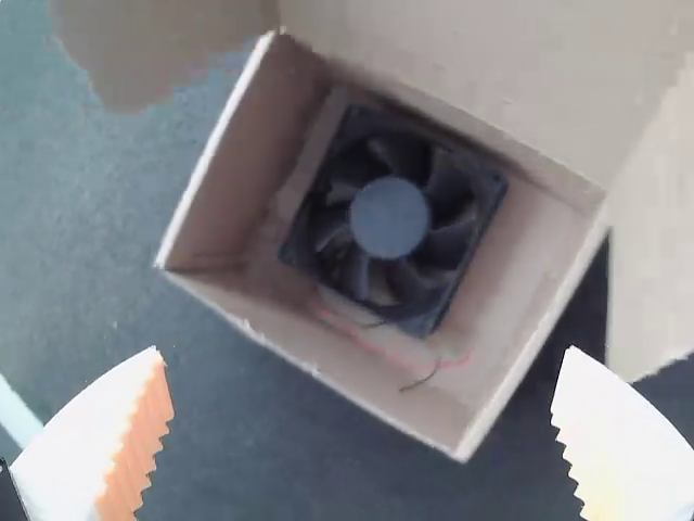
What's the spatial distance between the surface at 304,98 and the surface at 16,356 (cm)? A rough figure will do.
32
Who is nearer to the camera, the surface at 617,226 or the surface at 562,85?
surface at 562,85
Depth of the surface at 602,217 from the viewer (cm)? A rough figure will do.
22
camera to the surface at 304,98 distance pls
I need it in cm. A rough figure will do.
31
